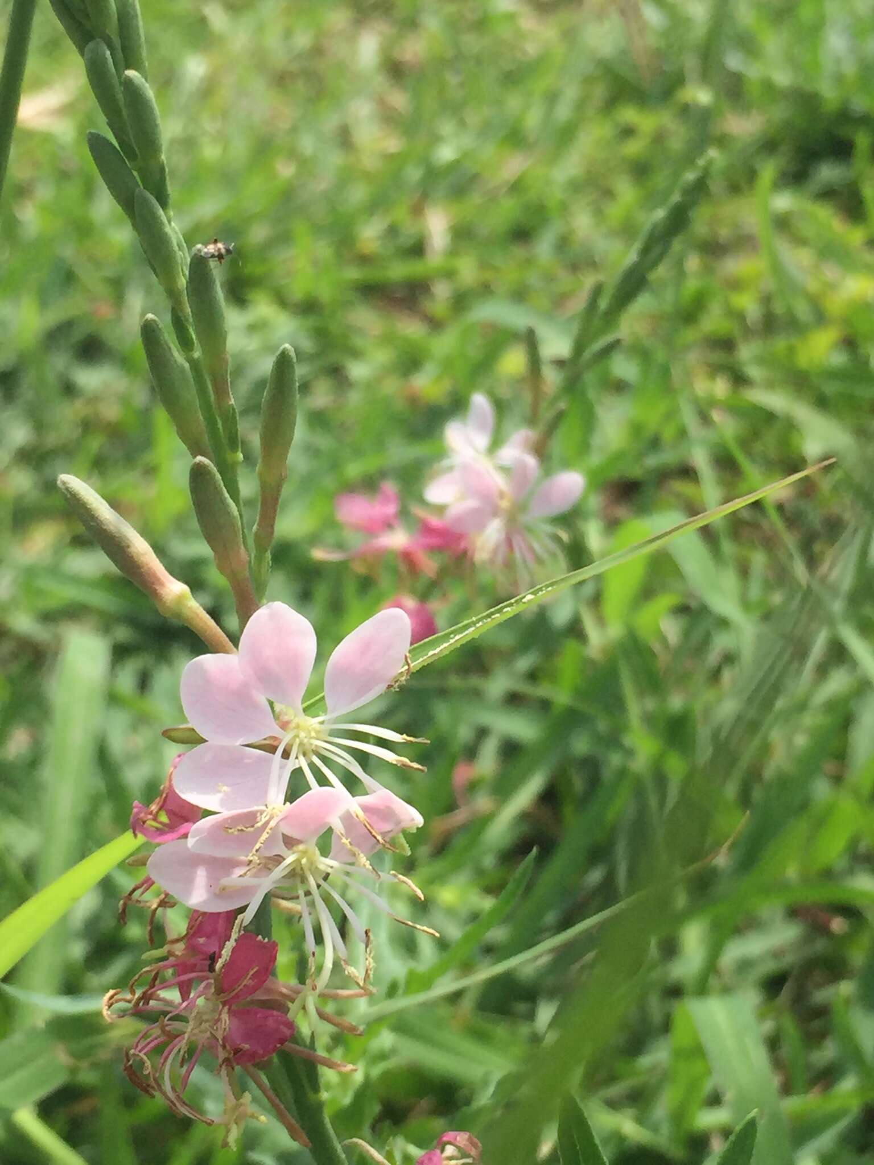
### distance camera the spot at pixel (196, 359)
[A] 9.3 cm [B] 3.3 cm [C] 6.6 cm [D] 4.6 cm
[A] 9.3 cm

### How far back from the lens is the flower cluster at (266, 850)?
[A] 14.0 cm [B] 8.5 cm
[B] 8.5 cm

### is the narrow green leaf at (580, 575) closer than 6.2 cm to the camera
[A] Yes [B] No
[B] No

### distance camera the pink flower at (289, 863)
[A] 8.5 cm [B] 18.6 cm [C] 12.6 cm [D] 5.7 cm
[A] 8.5 cm

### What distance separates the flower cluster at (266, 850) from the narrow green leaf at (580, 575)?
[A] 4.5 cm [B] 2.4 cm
[B] 2.4 cm

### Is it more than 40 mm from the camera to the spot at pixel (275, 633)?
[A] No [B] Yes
[B] Yes

